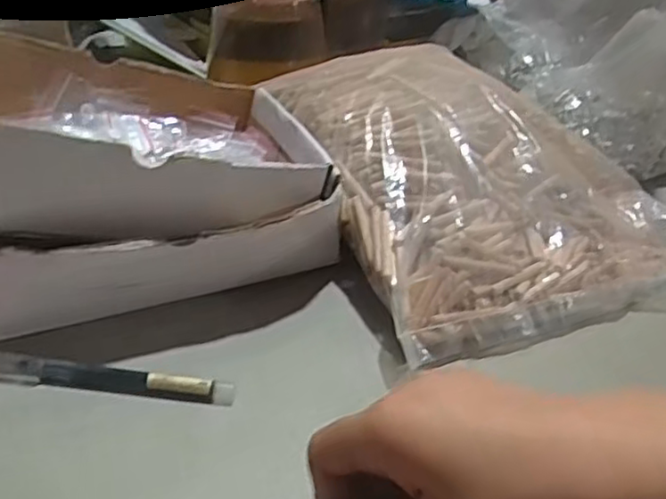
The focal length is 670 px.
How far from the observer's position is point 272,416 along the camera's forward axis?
1.162 ft

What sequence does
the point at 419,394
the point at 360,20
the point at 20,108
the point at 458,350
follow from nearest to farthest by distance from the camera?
the point at 419,394
the point at 458,350
the point at 20,108
the point at 360,20

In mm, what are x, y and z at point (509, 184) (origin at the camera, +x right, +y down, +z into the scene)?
(123, -45, 467)

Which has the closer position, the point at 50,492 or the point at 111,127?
the point at 50,492

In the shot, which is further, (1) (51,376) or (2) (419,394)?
(1) (51,376)

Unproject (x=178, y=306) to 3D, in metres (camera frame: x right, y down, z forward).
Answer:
(-0.099, 0.037, 0.435)

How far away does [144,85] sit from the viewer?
1.692 feet

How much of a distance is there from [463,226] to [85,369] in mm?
236

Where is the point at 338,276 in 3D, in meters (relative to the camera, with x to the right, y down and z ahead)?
(0.004, 0.019, 0.461)

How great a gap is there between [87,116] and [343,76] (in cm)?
19.7

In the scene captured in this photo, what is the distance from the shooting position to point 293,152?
486 millimetres

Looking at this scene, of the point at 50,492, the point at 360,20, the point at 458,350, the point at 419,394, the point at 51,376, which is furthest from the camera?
the point at 360,20

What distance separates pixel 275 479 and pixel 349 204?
0.194 metres

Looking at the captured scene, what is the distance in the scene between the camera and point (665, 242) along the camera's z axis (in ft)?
1.654

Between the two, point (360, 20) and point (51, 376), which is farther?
point (360, 20)

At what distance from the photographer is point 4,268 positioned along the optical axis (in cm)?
35.3

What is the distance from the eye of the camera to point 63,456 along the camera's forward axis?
1.038 ft

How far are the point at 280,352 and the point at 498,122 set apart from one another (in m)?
0.240

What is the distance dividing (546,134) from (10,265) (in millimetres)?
399

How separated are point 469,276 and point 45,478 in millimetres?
250

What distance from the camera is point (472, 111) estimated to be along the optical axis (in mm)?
499

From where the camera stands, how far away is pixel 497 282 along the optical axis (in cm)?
41.4

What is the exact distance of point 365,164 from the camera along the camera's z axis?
1.508 feet
